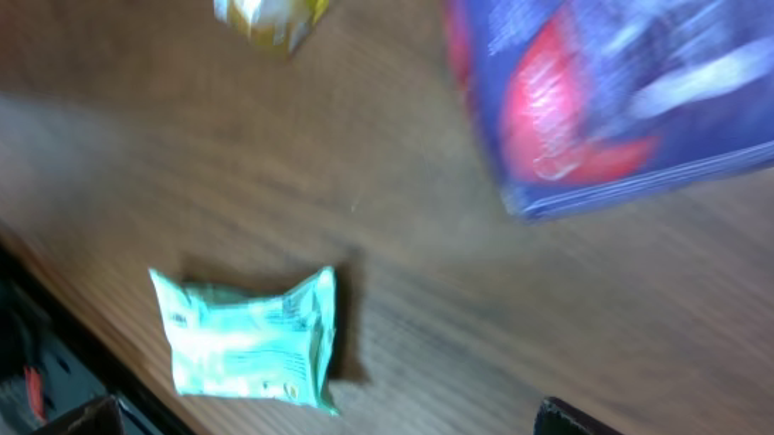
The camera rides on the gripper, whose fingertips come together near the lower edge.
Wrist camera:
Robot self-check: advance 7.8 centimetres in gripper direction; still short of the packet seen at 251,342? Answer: yep
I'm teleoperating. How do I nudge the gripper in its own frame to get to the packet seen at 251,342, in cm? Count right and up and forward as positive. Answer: (-4.4, -8.8, 15.1)
